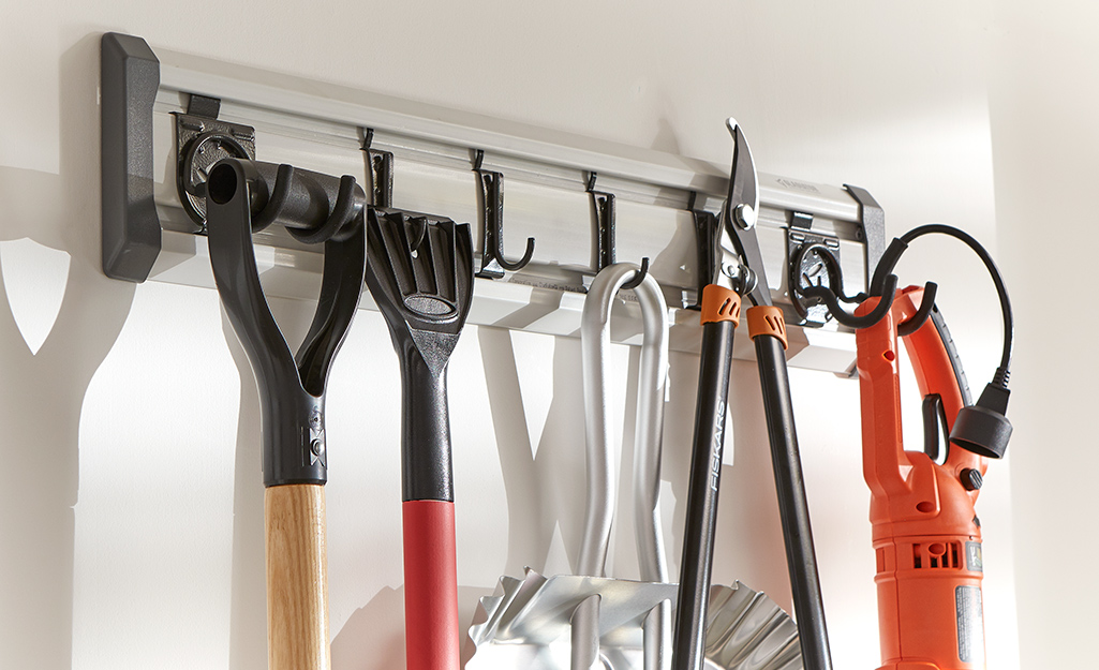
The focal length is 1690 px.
**How do the wooden shovel handle at x=297, y=579 and the wall mounted tool rail at x=457, y=187 compare, which is closer to the camera?**
the wooden shovel handle

**For this image, determine the depth of point x=31, y=292. No need to be exact.**
1.3 m

**If I'm looking through this camera, how far away is point x=27, y=308? No need to be exact.**
1.3 m

**Distance of the black tool handle grip at x=291, y=196 from the lens? No need to be exact.**
1.3 m

**Taking depth into account, what's the distance between the wooden shovel handle at x=297, y=579 and the black tool handle grip at x=291, y=196? No need to be exact.**
0.3 m

**Tell me how far into the scene point x=703, y=178 sits, measured from the camera. No need to be exact.**
1.6 m

**Give me the depth of point x=346, y=264. No need to be exact.**
1.3 m

